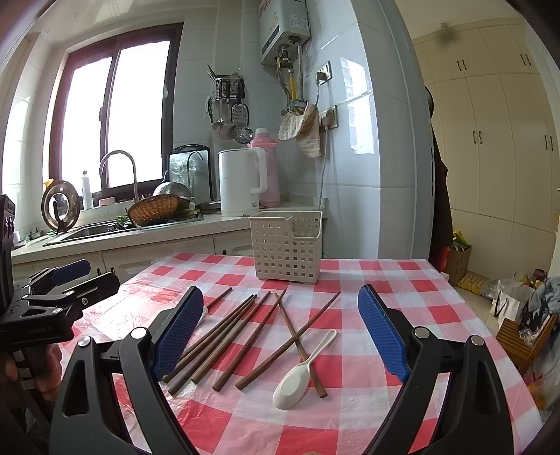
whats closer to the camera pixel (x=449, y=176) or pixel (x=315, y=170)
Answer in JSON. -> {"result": "pixel (x=315, y=170)"}
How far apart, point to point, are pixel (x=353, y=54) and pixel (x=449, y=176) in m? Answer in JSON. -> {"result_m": 1.988}
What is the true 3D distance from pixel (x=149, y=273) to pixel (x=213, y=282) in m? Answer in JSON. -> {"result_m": 0.217}
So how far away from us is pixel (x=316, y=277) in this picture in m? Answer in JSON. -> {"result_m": 0.457}
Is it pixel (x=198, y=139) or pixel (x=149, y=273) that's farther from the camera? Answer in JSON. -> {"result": "pixel (x=198, y=139)"}
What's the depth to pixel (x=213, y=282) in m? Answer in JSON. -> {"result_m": 0.480}
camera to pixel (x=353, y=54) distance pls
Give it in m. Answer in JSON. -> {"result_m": 0.518}
